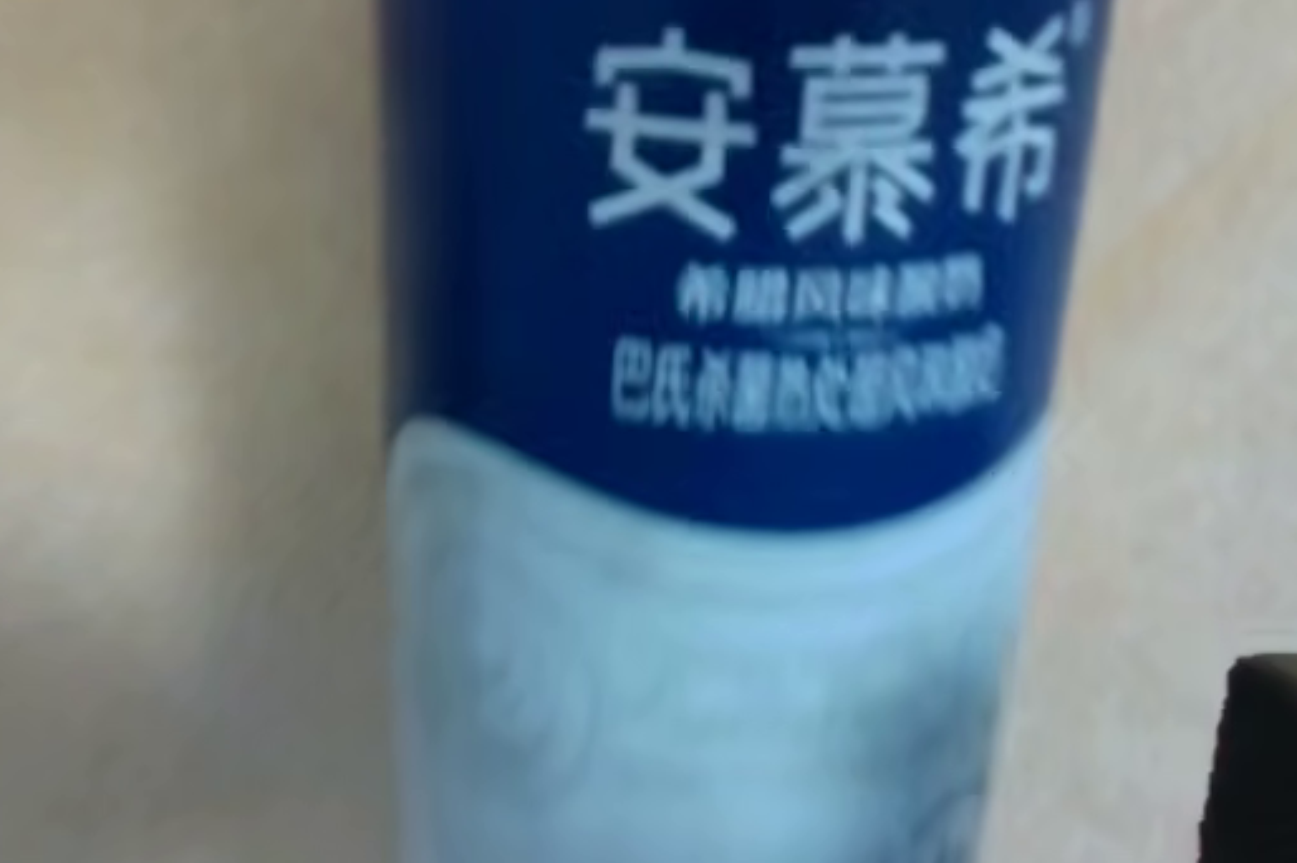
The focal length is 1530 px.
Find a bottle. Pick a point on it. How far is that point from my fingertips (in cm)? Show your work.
Where the fingertips would meet: pixel (581, 791), depth: about 12.0 cm
Bottle: pixel (743, 92), depth: about 8.2 cm
Ahead = object depth - fingertip depth = 8.2 - 12.0 = -3.8 cm
Right of the fingertips: about 0.7 cm
Down from the fingertips: about -4.6 cm
Distance = sqrt(ahead^2 + right^2 + down^2) = sqrt((-3.8)^2 + 0.7^2 + (-4.6)^2) = 6.0 cm
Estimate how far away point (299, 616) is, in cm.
15.1
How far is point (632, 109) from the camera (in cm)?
8.3
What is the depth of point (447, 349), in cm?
9.6
